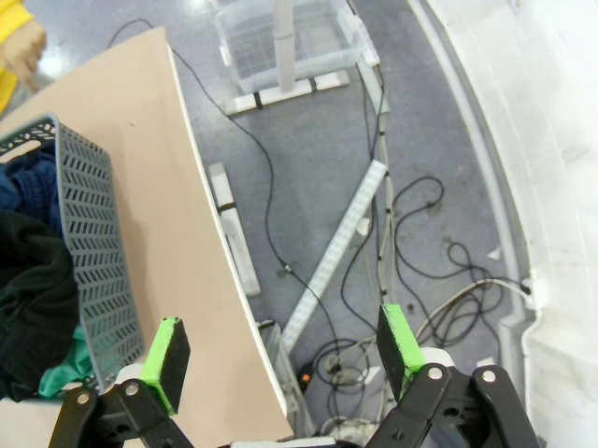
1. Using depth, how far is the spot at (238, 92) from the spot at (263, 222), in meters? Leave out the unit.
0.53
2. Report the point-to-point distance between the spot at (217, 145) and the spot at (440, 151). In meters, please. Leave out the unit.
0.89
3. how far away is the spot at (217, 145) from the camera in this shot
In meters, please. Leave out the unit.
1.28
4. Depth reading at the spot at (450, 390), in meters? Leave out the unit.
0.09
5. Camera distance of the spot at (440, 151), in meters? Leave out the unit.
1.27
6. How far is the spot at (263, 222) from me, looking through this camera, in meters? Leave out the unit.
1.27
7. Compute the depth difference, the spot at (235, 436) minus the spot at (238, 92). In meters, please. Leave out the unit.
-0.89
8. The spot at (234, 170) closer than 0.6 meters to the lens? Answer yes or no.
no
